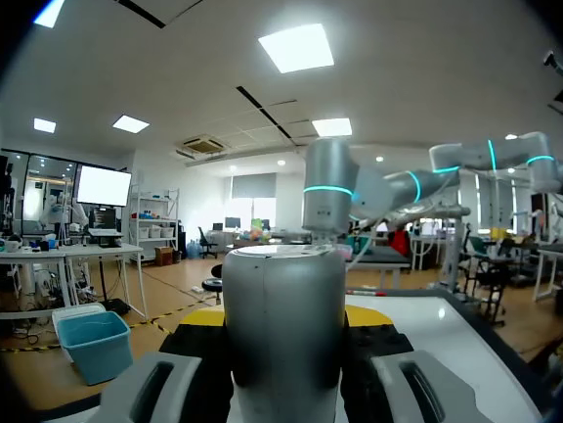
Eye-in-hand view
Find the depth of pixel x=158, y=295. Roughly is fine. About 2.2 meters.
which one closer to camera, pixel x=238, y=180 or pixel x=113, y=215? pixel x=113, y=215
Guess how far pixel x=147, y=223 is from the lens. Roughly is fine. I'd estimate 4.0 meters.
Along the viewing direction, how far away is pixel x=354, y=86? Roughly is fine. The camera is 2.1 meters from pixel x=354, y=86.
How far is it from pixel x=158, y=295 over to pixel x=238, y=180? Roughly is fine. Roughly 4.0 meters in a straight line.
